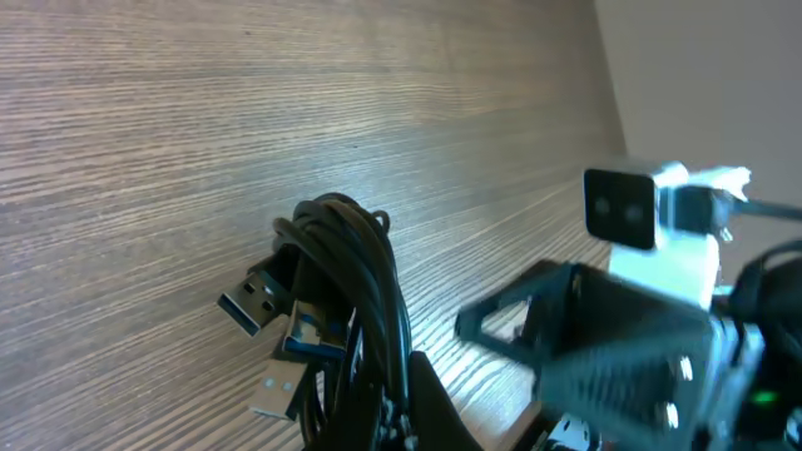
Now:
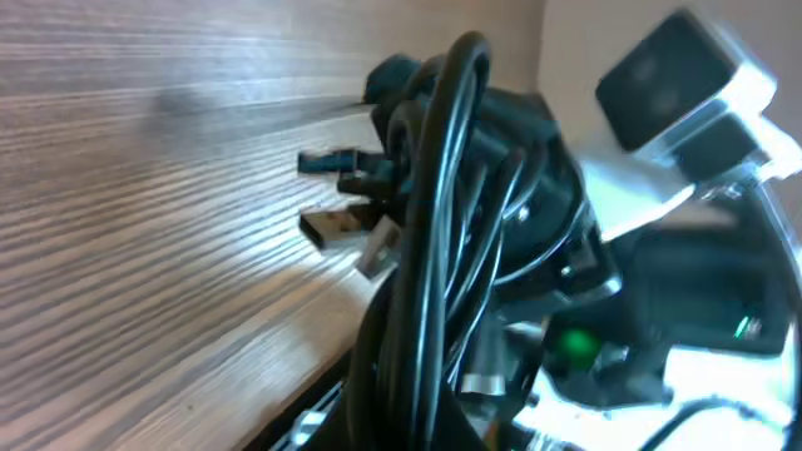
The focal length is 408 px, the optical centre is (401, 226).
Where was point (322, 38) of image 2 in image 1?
[400, 195]
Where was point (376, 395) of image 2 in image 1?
on the gripper
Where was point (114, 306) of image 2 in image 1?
out of view
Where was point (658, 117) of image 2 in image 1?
moved
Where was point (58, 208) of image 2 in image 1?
[211, 395]
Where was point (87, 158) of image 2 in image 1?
[229, 349]
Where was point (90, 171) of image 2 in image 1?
[232, 358]
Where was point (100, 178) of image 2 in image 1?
[239, 362]
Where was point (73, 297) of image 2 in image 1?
out of view
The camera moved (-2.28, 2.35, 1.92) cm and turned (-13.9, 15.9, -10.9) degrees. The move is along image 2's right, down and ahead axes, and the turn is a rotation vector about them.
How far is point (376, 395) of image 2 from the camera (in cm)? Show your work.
Match in image 1: it moves with the camera, so can't triangulate
Depth ≈ 7.0 cm
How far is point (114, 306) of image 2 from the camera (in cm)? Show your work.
Match in image 1: out of view, so can't triangulate
Depth ≈ 21.7 cm
